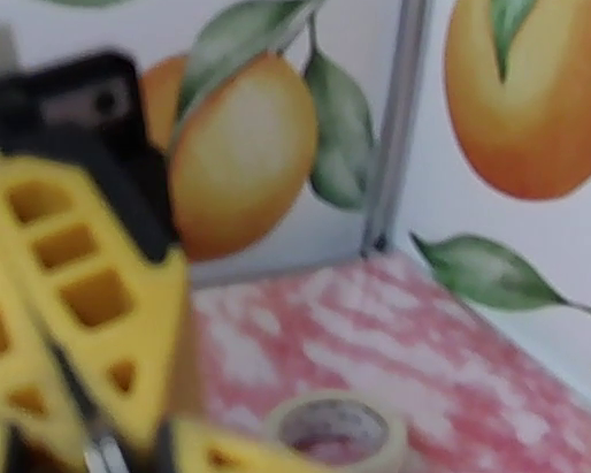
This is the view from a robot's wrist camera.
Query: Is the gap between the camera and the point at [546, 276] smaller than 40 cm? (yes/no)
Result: no
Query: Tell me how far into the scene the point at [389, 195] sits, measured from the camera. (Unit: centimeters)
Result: From the lens, the point at [389, 195] is about 99.4 cm away.
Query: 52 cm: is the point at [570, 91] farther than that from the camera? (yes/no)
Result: yes
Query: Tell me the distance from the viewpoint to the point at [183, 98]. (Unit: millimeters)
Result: From the lens, the point at [183, 98] is about 807 mm away.
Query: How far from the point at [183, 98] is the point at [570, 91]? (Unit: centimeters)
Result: The point at [183, 98] lies at a distance from the point at [570, 91] of about 41.4 cm.
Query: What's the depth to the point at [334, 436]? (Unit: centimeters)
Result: The distance between the lens and the point at [334, 436] is 62.8 cm.
